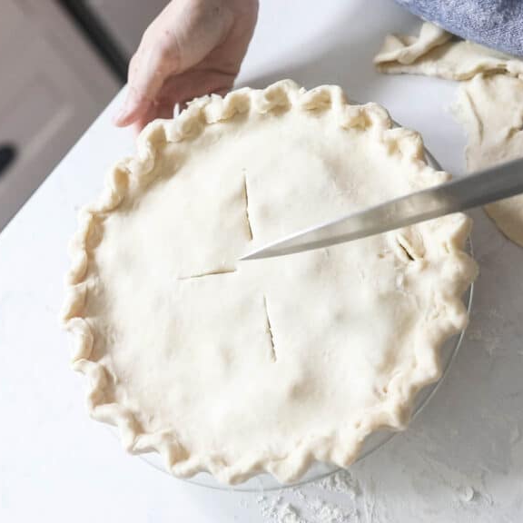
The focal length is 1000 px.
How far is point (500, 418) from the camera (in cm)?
59.8
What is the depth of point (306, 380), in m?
0.58
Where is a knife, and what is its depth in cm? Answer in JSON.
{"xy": [460, 192], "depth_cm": 52.5}
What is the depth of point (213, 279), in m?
0.62
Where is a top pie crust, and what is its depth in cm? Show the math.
Location: (270, 314)
Edge pixels: (122, 443), (409, 131)
Apparent size = √((409 - 122)² + (443 - 131)²) = 424 px
Physical size ≈ 25.8 cm
Depth = focal length · physical size / apparent size = 1000 · 25.8 / 424 = 60.8 cm
